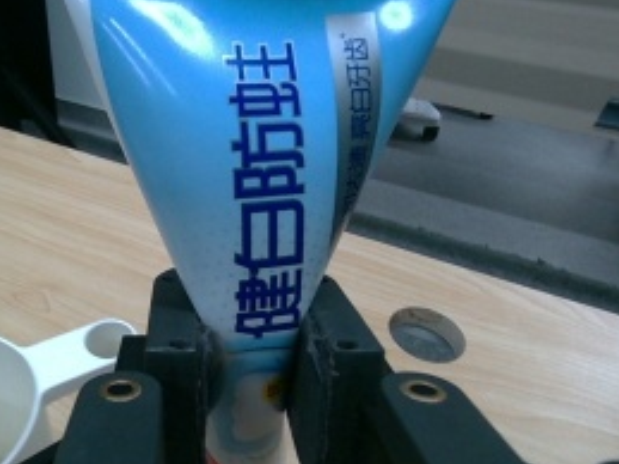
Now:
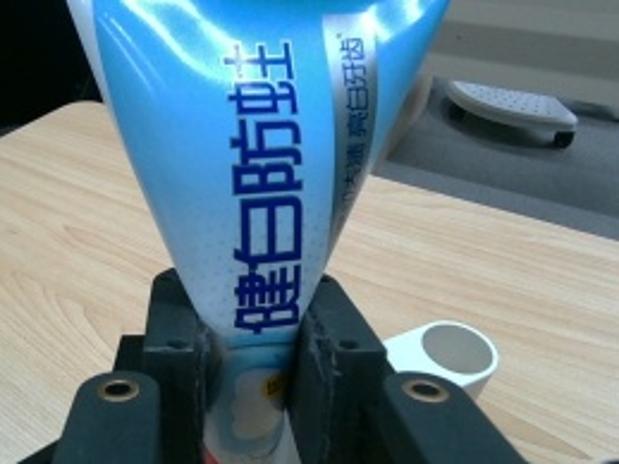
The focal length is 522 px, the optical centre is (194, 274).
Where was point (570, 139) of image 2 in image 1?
[435, 133]
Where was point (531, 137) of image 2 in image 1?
[404, 131]
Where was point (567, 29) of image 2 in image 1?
hidden
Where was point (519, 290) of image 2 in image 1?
hidden
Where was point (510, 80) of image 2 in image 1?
hidden
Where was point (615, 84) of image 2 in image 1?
[457, 88]
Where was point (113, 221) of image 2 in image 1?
out of view
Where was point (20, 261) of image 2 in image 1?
out of view
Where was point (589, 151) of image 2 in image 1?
[451, 144]
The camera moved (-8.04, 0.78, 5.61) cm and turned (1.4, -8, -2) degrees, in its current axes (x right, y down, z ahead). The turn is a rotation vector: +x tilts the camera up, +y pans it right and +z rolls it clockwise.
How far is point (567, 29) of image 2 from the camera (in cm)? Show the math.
In image 1: hidden, so can't triangulate
Depth by eye ≈ 108.9 cm
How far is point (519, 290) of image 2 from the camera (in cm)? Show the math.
In image 1: hidden, so can't triangulate
Depth by eye ≈ 30.7 cm
